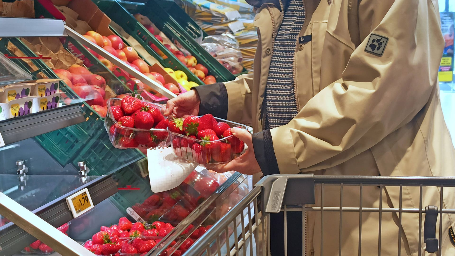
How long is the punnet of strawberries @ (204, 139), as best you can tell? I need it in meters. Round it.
0.2 m
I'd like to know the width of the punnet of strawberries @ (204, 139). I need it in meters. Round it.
0.1 m
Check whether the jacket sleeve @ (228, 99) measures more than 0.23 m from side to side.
no
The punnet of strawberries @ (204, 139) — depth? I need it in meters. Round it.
1.2 m
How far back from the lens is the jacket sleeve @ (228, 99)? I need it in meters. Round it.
1.5 m
